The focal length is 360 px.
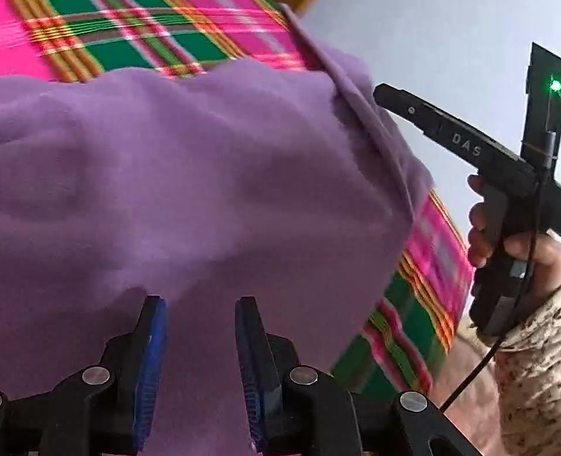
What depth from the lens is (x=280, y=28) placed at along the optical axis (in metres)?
0.361

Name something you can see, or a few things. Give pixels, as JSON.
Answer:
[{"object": "purple fleece garment", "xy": [67, 186]}, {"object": "green light", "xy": [555, 84]}]

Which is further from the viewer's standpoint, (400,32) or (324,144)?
(400,32)

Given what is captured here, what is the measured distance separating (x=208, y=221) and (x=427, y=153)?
1160 millimetres

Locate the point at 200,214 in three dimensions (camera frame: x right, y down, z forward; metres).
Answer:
(-0.033, -0.006, 0.144)

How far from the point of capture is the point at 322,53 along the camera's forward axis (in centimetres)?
35.4

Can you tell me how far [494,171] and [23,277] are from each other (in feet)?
0.824

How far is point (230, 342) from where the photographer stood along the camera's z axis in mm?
137

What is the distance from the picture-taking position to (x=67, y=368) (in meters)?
0.095

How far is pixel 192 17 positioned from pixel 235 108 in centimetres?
16.7

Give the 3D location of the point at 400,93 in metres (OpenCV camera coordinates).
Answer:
(0.097, -0.101, 0.255)

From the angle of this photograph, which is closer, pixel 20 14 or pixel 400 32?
pixel 20 14

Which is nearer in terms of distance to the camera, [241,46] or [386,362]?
[386,362]

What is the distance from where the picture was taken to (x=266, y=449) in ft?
0.224

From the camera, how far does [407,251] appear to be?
0.280 m

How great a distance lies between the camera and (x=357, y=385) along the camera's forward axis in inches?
7.31

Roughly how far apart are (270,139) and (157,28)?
0.483 ft

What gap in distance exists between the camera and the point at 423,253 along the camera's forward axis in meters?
0.297
